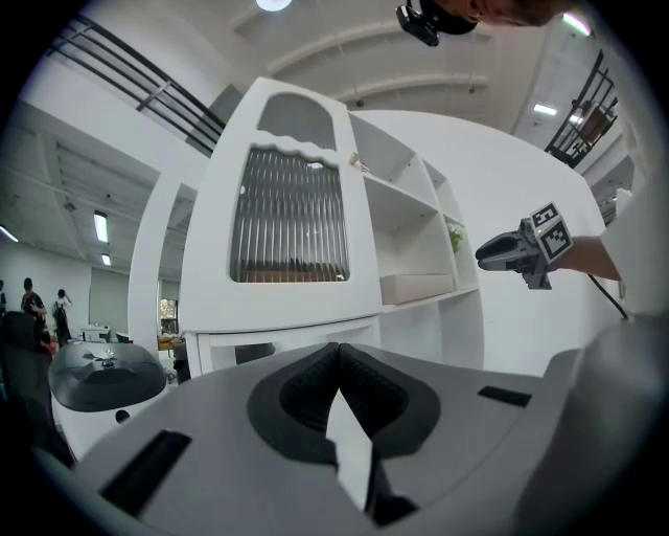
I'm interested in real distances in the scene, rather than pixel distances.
The distance from pixel (x=353, y=206) to pixel (x=301, y=119) is 10.3 inches.
From the lens, pixel (x=301, y=119) is about 11.5 inches away.
The range from the camera to pixel (x=388, y=222) is 23.7 inches.
